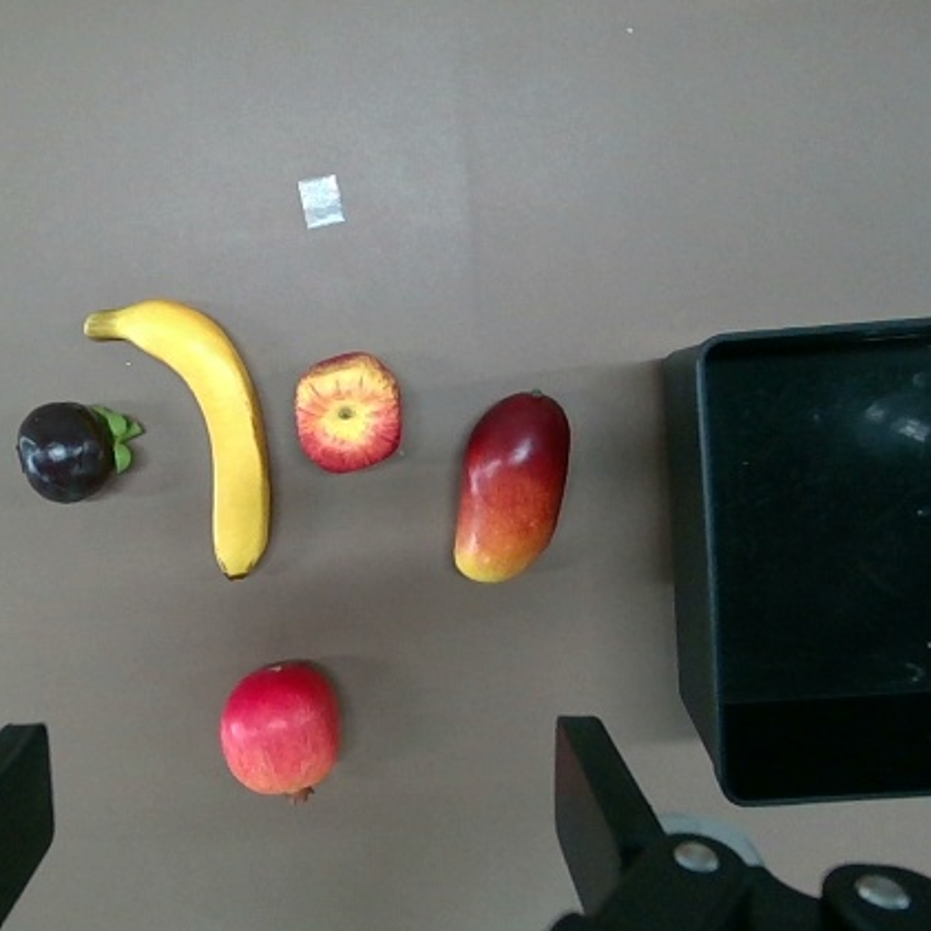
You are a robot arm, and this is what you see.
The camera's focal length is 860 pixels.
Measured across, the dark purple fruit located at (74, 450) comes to 6cm.
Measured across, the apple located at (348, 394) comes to 6cm.
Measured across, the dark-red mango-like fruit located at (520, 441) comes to 6cm.
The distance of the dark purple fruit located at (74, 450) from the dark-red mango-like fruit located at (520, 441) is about 27cm.
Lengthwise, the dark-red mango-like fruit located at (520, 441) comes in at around 12cm.
